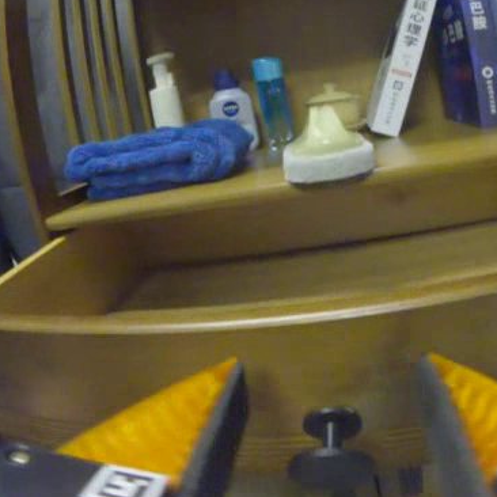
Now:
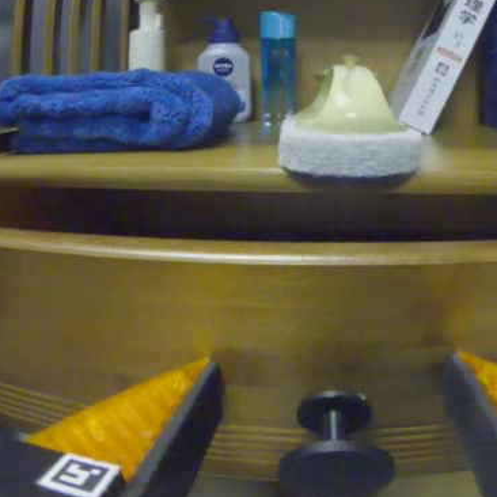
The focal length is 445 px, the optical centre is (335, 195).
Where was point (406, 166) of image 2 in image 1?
[364, 168]
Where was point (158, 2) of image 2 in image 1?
[166, 63]
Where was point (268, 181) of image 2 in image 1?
[279, 192]
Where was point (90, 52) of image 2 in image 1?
[121, 111]
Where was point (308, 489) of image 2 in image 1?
moved
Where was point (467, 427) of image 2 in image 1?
on the gripper
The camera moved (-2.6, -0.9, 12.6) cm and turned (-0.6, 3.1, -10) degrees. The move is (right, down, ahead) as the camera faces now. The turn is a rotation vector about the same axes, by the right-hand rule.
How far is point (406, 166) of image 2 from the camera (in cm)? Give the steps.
Same point in image 1: (364, 168)
Lens distortion: too large to triangulate
Estimated depth ≈ 21.1 cm
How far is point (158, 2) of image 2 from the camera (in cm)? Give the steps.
Same point in image 1: (166, 63)
Lens distortion: too large to triangulate
Estimated depth ≈ 44.5 cm
